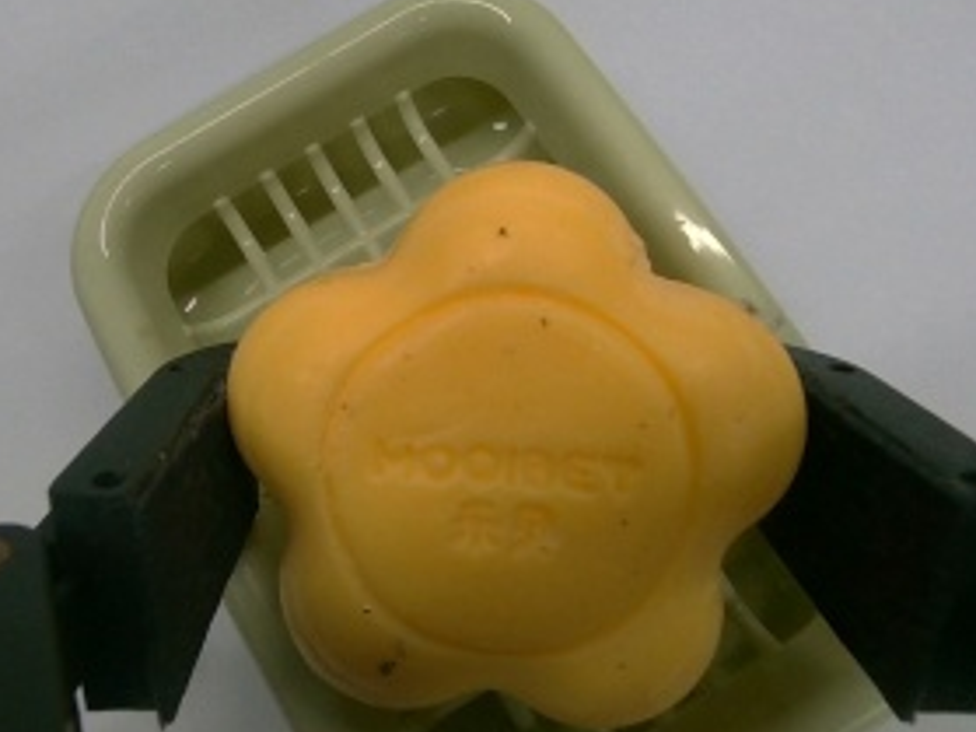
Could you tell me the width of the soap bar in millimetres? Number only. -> 54
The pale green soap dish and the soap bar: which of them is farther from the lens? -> pale green soap dish
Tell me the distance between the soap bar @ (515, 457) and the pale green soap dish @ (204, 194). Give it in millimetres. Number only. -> 79
